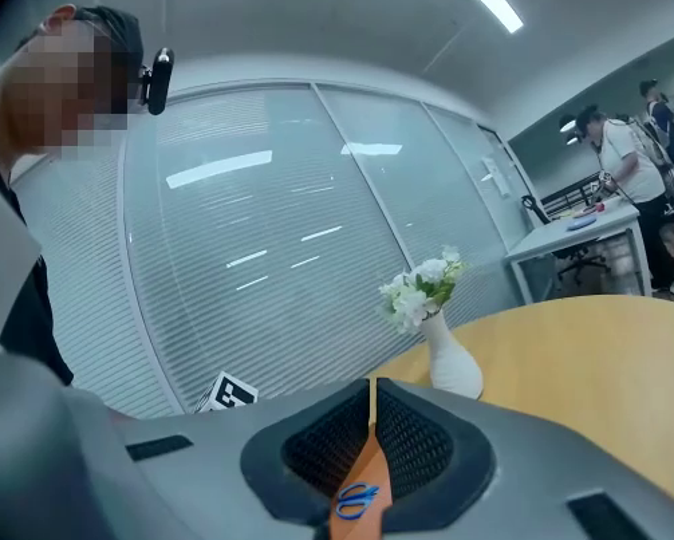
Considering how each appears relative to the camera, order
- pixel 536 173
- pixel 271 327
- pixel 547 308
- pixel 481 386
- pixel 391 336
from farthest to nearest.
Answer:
pixel 536 173 > pixel 391 336 > pixel 271 327 > pixel 547 308 > pixel 481 386

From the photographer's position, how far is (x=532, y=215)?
1.728 metres

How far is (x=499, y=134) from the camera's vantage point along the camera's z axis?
2194 mm

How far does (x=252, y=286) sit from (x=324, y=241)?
33.0cm

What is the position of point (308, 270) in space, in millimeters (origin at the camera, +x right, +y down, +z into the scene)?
(-110, 0, 794)

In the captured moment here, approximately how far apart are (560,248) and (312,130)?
1638mm

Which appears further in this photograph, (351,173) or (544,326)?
(351,173)

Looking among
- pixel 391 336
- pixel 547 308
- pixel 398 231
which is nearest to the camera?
pixel 547 308

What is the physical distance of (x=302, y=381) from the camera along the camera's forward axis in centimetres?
67.8

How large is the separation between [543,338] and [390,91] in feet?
6.362

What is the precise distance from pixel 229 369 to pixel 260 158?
0.855 m

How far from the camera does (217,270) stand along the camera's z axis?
696 mm

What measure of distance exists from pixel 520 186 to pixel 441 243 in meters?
2.235

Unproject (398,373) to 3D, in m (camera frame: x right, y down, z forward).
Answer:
(0.195, 0.342, 0.597)

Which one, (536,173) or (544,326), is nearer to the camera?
(544,326)

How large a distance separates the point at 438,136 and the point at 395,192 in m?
0.952

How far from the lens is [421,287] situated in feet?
1.029

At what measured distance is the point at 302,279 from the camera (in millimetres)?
778

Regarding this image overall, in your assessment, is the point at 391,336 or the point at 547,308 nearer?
the point at 547,308

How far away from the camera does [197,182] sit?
2.433ft

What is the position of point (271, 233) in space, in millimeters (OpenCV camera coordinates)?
(-256, -140, 785)

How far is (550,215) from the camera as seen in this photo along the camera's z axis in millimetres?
2090

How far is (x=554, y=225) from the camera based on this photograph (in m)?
1.163
